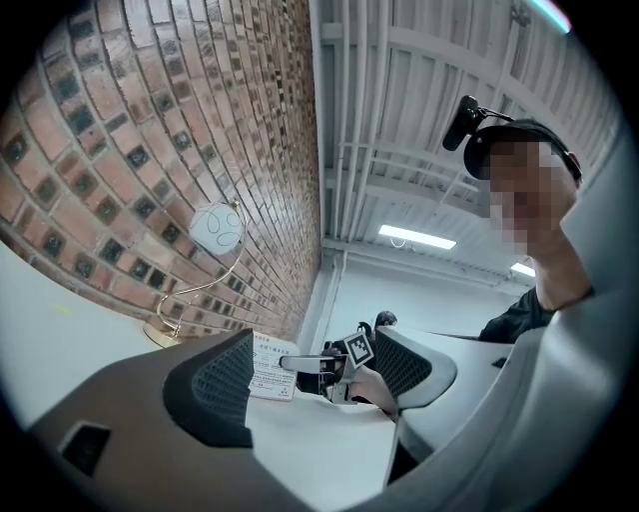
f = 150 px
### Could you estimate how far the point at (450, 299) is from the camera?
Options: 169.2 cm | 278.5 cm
278.5 cm

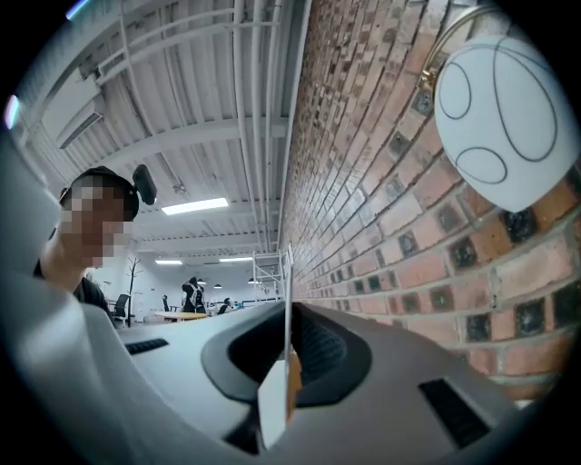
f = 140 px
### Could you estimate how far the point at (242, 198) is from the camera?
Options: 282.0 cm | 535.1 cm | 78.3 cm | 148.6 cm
282.0 cm

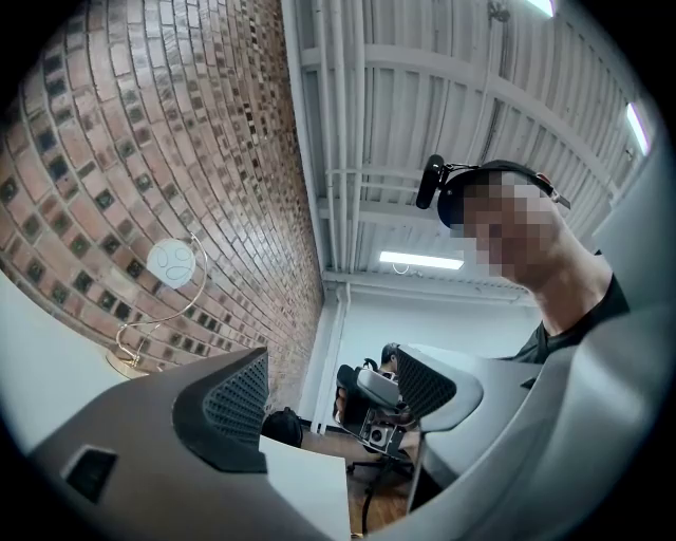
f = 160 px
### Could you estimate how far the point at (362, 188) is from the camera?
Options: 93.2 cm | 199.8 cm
199.8 cm

